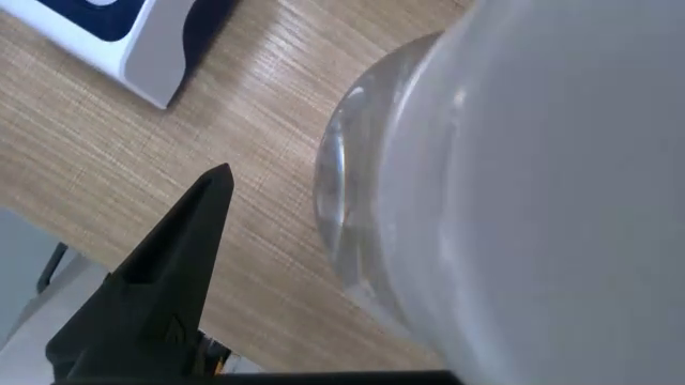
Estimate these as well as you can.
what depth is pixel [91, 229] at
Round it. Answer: 21 cm
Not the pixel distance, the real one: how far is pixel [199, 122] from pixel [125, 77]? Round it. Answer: 5 cm
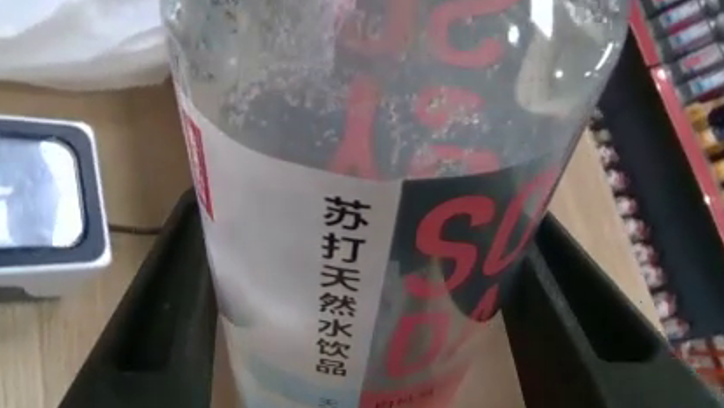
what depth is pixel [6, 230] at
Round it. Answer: 28 cm
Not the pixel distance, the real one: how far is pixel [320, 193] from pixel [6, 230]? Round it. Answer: 28 cm
